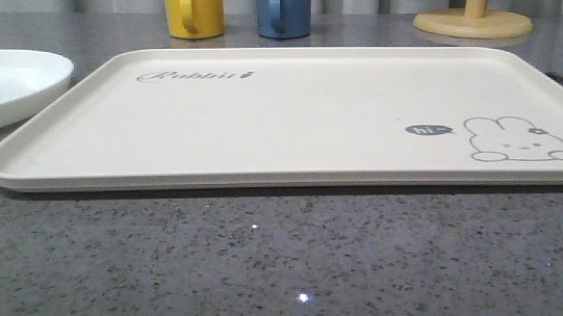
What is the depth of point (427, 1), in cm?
77.0
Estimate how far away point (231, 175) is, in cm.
26.6
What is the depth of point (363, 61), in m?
0.51
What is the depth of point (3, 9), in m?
0.78
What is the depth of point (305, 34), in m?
0.62
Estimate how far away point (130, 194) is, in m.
0.27
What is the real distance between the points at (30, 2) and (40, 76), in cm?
38.4
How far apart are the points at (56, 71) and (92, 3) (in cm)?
43.5
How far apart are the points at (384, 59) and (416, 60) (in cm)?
3.2
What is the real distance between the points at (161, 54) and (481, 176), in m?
0.35
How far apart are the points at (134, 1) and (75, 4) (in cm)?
13.0
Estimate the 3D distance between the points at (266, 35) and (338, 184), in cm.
38.8
